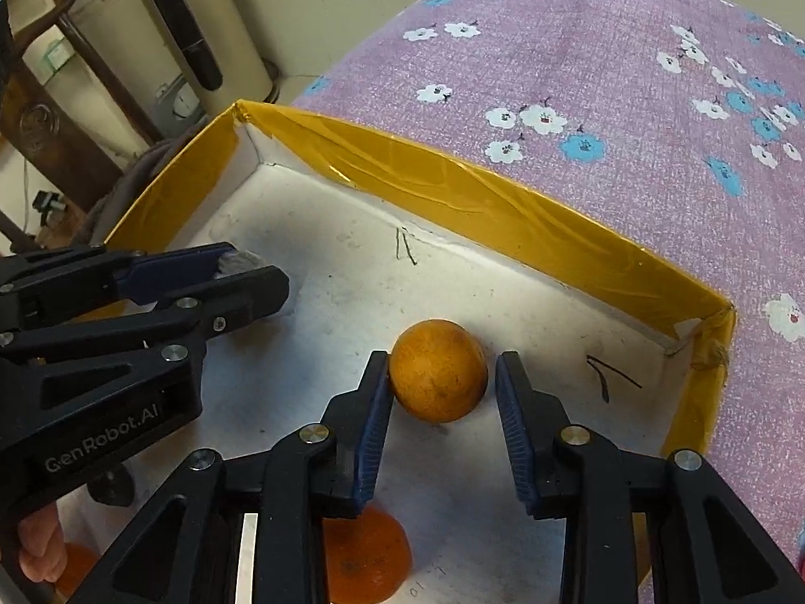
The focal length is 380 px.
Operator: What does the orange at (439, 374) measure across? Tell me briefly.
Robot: 2.8 centimeters
